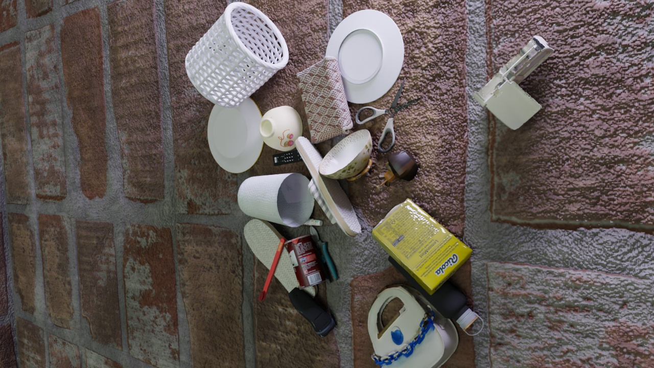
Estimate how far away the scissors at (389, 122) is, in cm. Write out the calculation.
Edge pixels: (355, 120), (405, 81)
Physical size across the view ≈ 14.0 cm
Size in the image = sqrt((405 - 355)^2 + (120 - 81)^2) = 63 px
Focal length ≈ 470 px
Depth = focal length * physical size / size in the image = 470 * 14.0 / 63 = 104.4 cm
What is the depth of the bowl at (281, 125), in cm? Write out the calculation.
Edge pixels: (283, 105), (283, 151)
Physical size across the view ≈ 11.7 cm
Size in the image = 151 - 105 = 46 px
Depth = focal length * physical size / size in the image = 470 * 11.7 / 46 = 119.5 cm
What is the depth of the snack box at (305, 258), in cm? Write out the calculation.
Edge pixels: (297, 237), (314, 285)
Physical size across the view ≈ 12.5 cm
Size in the image = sqrt((314 - 297)^2 + (285 - 237)^2) = 51 px
Depth = focal length * physical size / size in the image = 470 * 12.5 / 51 = 115.2 cm
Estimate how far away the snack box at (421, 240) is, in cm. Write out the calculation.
Edge pixels: (389, 211), (452, 274)
Physical size across the view ≈ 18.4 cm
Size in the image = sqrt((452 - 389)^2 + (274 - 211)^2) = 89 px
Depth = focal length * physical size / size in the image = 470 * 18.4 / 89 = 97.2 cm
